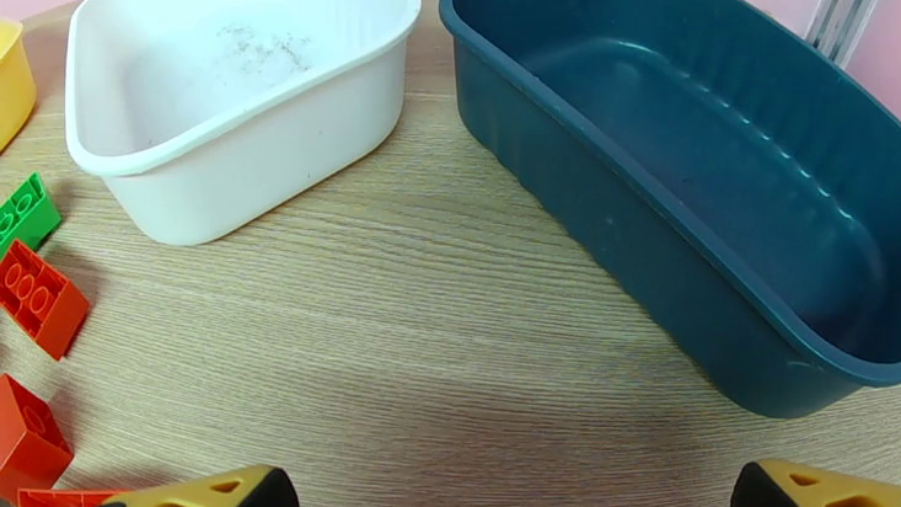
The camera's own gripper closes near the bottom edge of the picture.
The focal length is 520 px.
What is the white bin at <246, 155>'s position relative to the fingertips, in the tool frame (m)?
left: 0.094 m / up: 0.038 m / forward: 0.103 m

